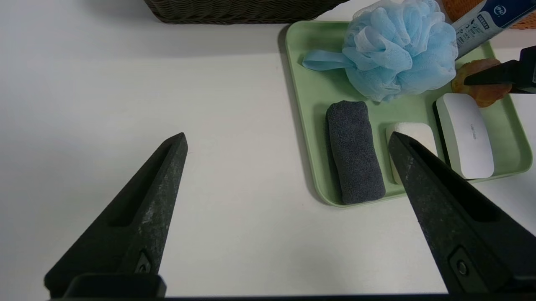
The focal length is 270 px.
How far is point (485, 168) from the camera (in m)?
0.378
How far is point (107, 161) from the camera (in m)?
0.299
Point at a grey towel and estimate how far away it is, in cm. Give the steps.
Location: (346, 114)
Opposite edges: (342, 101), (365, 201)
Span in the image = √((365 - 342)² + (201 - 101)²) = 103 px
Actual span ≈ 12.5 cm
Depth = focal length × actual span / span in the image = 270 × 12.5 / 103 = 32.8 cm
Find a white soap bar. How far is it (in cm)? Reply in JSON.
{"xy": [417, 130], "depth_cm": 36.7}
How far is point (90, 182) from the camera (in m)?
0.290
